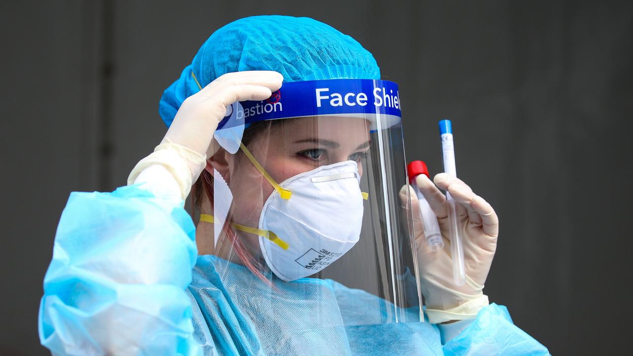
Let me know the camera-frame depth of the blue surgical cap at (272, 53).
about 85.8 centimeters
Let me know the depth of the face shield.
about 82.7 centimeters
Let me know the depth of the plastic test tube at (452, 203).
about 99.0 centimeters
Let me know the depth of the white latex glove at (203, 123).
about 79.7 centimeters
